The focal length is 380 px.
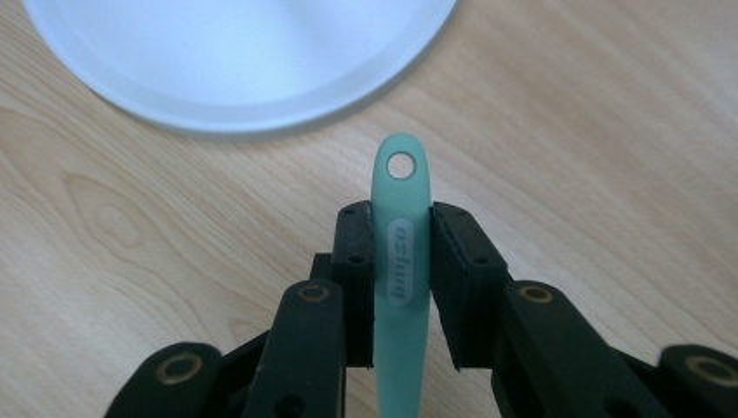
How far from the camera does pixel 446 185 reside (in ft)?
0.539

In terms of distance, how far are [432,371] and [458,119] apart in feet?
0.356

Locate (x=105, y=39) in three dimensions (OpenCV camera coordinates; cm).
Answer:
(-11.5, -7.4, 16.4)

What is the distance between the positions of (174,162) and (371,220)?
0.379ft

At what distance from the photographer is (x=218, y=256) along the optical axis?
6.41 inches

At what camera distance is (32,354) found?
15.9 centimetres

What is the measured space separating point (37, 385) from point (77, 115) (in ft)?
0.386

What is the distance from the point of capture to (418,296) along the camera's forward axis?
0.318 feet

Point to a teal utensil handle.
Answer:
[401,253]

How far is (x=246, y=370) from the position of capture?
65 millimetres

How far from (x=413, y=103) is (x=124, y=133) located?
13.1 cm

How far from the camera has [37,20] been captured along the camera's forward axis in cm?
16.4

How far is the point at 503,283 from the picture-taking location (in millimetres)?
74

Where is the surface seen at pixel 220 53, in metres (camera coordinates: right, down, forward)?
(-0.064, -0.067, 0.163)

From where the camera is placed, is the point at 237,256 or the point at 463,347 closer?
the point at 463,347

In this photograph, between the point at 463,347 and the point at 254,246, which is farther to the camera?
the point at 254,246

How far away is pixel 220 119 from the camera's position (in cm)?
16.0

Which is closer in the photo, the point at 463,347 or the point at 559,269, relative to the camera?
the point at 463,347
